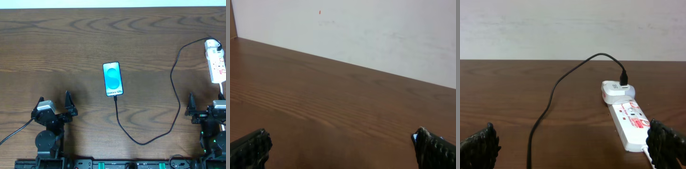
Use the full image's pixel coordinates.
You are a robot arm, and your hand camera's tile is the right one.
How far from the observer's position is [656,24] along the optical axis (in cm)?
56.5

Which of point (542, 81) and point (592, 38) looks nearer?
point (542, 81)

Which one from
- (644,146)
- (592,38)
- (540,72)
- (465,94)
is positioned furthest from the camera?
(592,38)

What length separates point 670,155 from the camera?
82 mm

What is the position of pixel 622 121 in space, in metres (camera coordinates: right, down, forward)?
(0.097, 0.072, 0.300)

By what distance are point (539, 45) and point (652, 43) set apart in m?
0.443

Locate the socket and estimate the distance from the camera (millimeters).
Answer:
(632,123), 296 millimeters

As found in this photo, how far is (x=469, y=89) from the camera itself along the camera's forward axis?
42.3cm

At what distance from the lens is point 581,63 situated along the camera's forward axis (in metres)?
0.552

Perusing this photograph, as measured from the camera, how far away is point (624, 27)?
56.4cm

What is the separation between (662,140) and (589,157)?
202 millimetres

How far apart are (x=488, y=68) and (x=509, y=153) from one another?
380 mm

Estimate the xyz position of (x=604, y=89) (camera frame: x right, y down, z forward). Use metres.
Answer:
(0.072, 0.012, 0.350)

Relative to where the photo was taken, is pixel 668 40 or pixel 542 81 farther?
pixel 668 40

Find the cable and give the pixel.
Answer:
(554, 87)

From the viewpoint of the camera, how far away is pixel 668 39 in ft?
1.960

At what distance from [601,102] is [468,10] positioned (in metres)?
0.537

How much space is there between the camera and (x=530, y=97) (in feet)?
1.309

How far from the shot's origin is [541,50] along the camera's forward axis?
593mm
